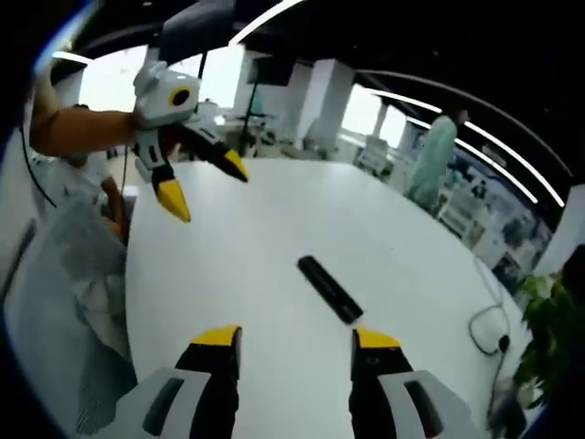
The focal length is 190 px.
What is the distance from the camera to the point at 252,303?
279mm

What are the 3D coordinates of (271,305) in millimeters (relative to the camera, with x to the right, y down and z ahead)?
(-34, 112, 285)

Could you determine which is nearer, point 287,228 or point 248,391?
point 248,391

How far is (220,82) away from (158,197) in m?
3.602

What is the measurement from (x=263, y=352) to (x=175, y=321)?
0.131 m

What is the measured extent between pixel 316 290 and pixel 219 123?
216.8 cm

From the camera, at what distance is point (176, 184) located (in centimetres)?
17.3

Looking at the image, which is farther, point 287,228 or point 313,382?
point 287,228

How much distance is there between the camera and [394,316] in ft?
1.022

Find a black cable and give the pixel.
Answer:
(489, 329)

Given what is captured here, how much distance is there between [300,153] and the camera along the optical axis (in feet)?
7.019

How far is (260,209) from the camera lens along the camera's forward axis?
488mm

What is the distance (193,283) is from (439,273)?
631 mm

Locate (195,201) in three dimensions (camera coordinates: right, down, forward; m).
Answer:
(-0.257, -0.082, 0.452)

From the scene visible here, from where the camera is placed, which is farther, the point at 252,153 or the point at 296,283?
the point at 252,153

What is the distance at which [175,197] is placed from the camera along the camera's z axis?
0.555 feet

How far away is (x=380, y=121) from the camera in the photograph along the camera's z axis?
3844 mm

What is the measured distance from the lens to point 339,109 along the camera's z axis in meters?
3.261
